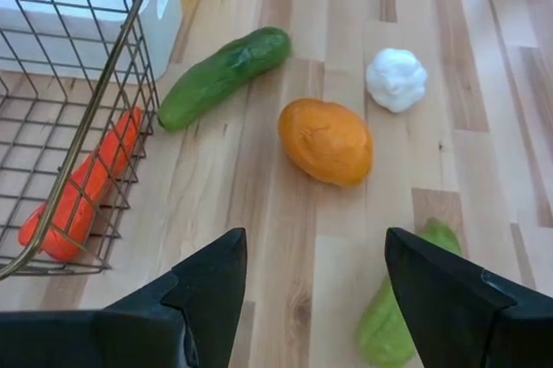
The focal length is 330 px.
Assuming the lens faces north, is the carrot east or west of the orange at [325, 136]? west
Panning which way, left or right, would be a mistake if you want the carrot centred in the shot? right
